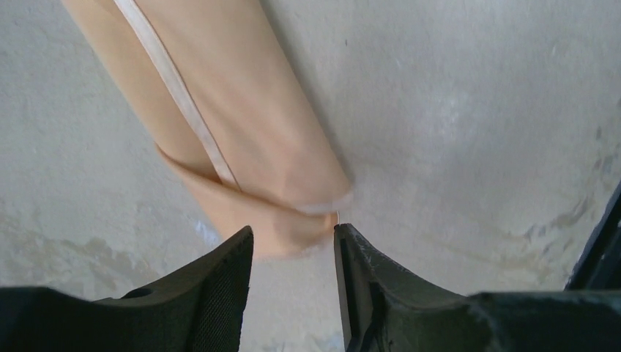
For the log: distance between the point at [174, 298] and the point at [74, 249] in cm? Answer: 21.6
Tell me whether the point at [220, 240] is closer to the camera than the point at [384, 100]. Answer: nope
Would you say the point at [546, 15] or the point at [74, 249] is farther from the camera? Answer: point at [74, 249]
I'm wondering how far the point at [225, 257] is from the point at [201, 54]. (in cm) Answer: 9.5
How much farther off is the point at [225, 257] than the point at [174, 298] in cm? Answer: 3.5
